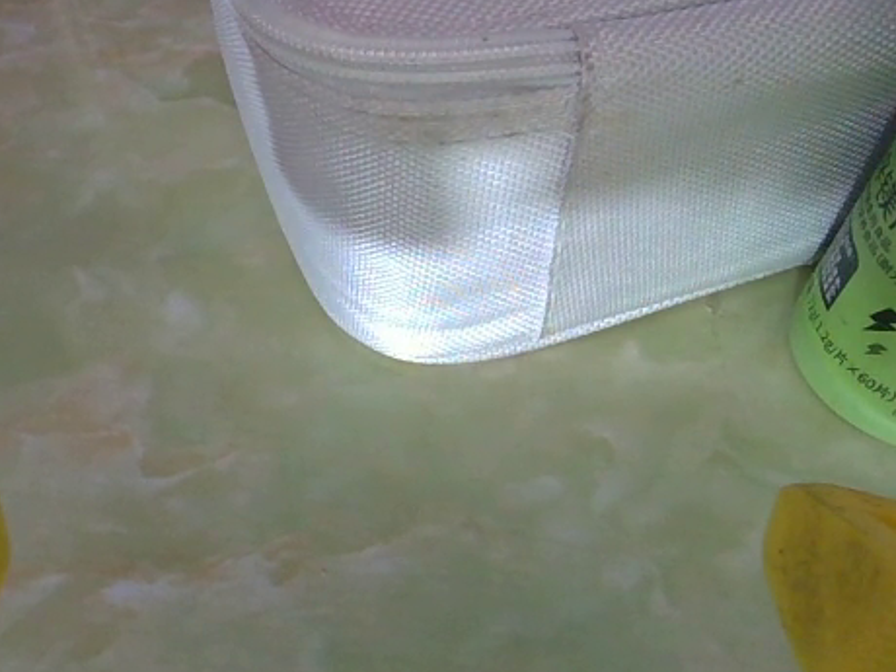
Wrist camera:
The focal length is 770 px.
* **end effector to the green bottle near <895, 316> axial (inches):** 2.1
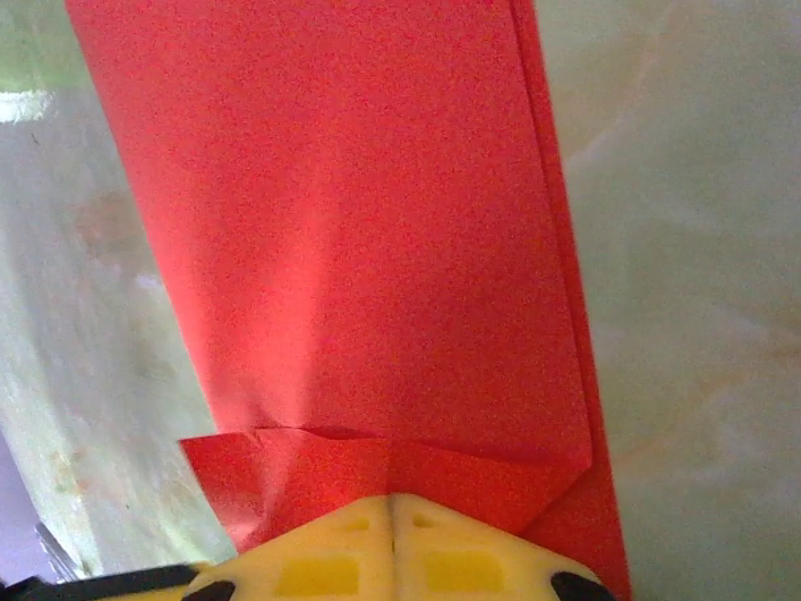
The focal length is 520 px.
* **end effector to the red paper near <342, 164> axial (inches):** 0.3
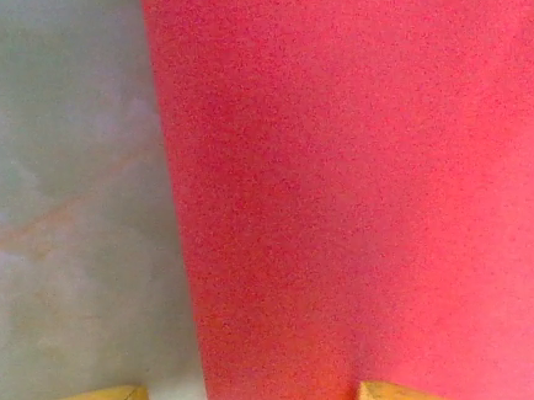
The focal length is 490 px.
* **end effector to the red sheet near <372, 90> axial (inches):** 0.7
